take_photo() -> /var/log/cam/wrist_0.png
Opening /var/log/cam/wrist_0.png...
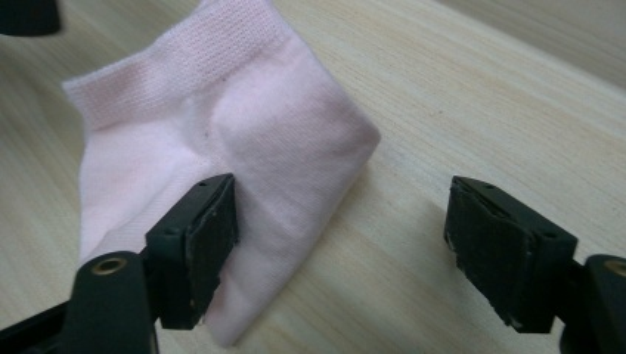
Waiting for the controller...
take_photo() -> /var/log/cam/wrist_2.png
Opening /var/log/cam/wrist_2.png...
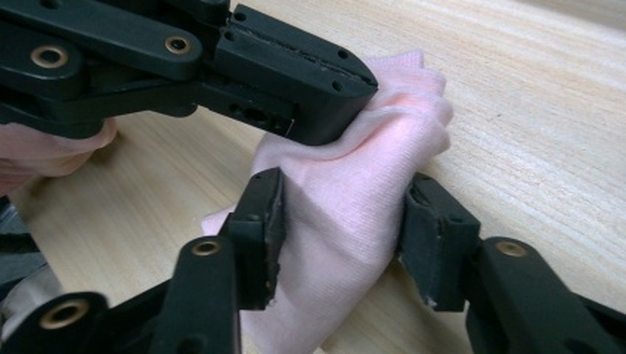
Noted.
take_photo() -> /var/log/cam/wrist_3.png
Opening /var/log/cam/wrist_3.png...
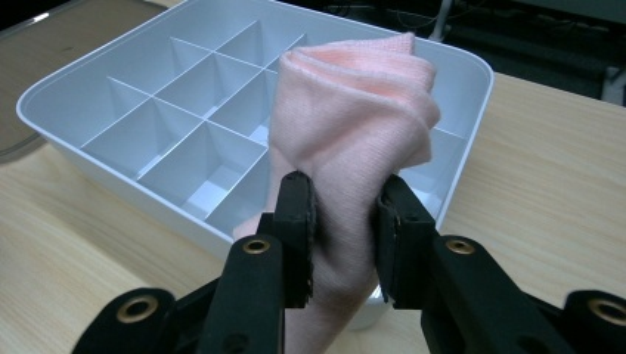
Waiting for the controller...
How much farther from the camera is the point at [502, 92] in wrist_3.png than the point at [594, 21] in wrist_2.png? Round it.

25 centimetres

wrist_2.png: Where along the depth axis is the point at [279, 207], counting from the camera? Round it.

8 centimetres

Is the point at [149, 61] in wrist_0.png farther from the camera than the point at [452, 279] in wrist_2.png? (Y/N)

Y

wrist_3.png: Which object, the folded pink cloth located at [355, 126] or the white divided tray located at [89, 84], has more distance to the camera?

the white divided tray

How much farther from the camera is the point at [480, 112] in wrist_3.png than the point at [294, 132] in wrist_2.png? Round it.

13 centimetres

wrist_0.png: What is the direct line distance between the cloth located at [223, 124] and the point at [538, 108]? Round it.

11 centimetres

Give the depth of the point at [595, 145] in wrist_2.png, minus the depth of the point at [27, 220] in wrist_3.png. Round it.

-16 centimetres

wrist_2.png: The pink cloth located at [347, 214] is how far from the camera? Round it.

9 centimetres

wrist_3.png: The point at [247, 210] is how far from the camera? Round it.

24 centimetres

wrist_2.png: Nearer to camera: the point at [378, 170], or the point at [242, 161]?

the point at [378, 170]

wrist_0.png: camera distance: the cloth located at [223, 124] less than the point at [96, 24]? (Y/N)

Y

